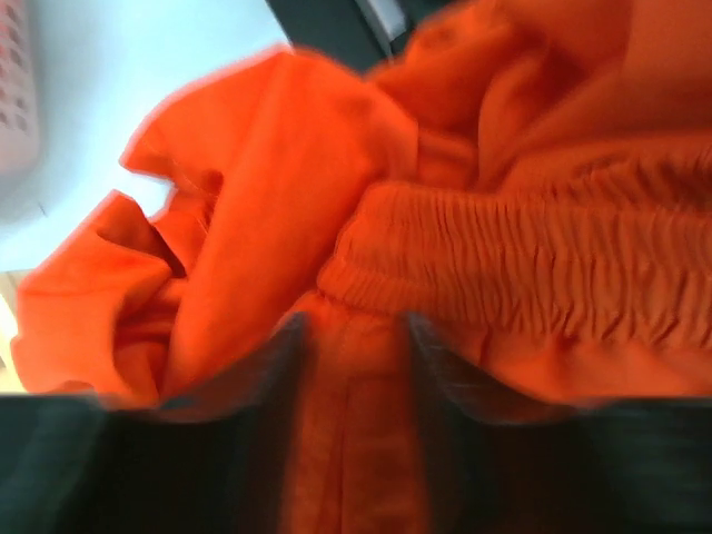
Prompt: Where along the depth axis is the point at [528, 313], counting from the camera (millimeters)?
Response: Approximately 133 millimeters.

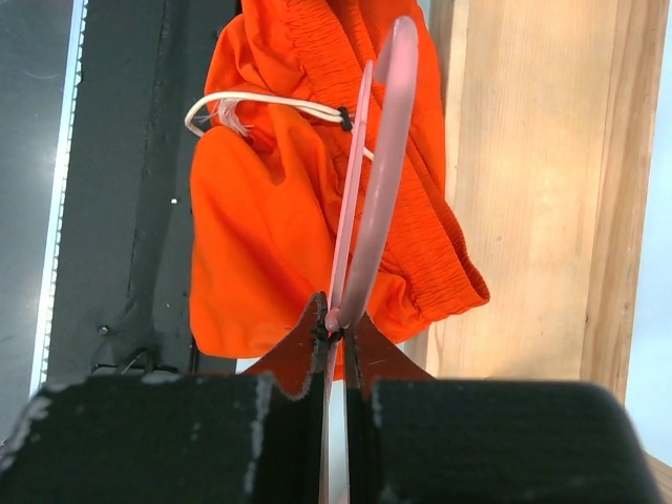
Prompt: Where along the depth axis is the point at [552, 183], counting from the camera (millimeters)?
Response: Approximately 450 millimeters.

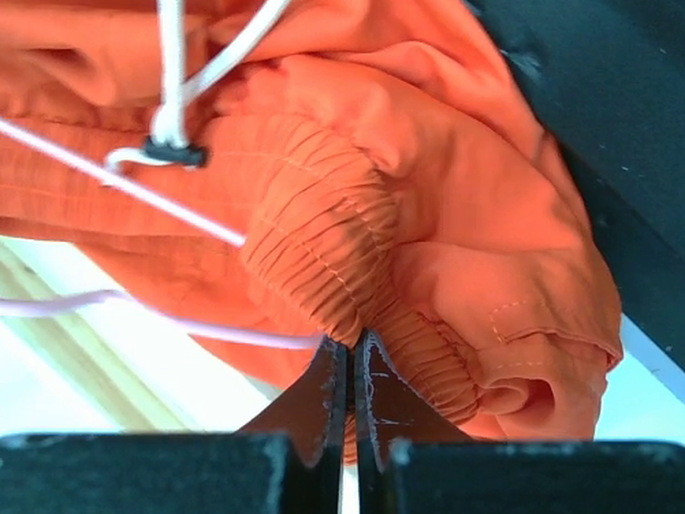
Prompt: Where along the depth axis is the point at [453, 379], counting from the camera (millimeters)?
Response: Approximately 148 millimeters.

